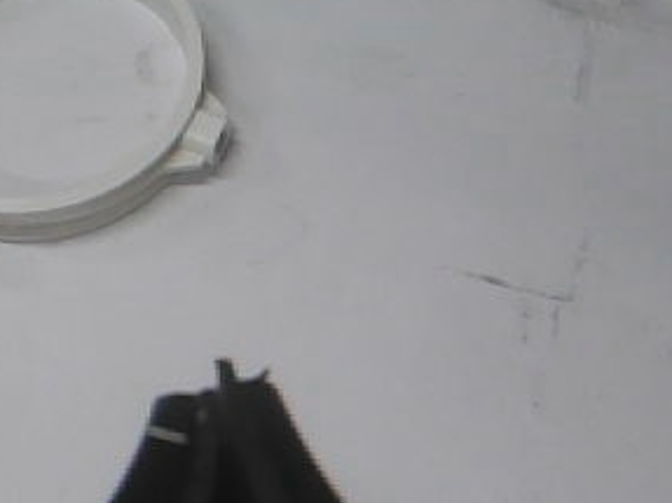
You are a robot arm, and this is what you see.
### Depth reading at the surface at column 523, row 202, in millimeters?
404 mm or so.

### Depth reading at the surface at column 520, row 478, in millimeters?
360 mm or so.

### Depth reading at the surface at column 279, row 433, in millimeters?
103 mm or so.

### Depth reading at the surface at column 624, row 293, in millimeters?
390 mm or so.

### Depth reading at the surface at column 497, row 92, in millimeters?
424 mm or so.

